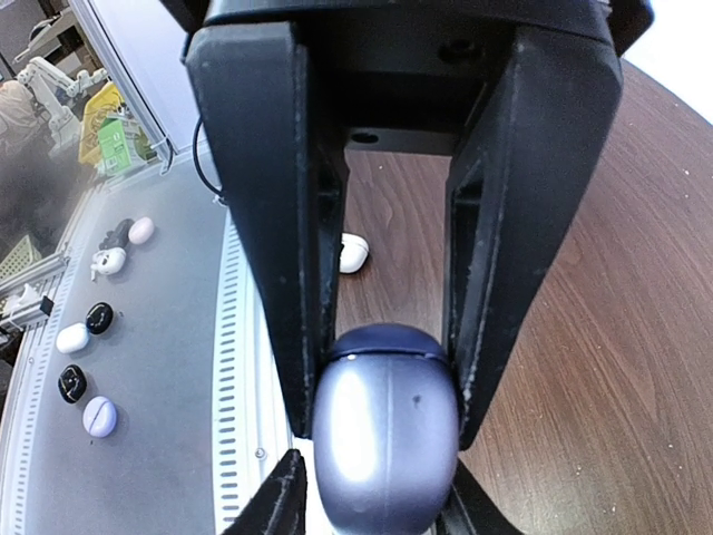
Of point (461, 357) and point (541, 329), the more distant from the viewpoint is point (541, 329).
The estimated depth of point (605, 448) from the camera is 241 mm.
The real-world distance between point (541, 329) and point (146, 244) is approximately 564 mm.
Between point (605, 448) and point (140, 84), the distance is 860 mm.
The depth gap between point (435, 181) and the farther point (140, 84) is 102 mm.
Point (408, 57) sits 58 mm from the camera.
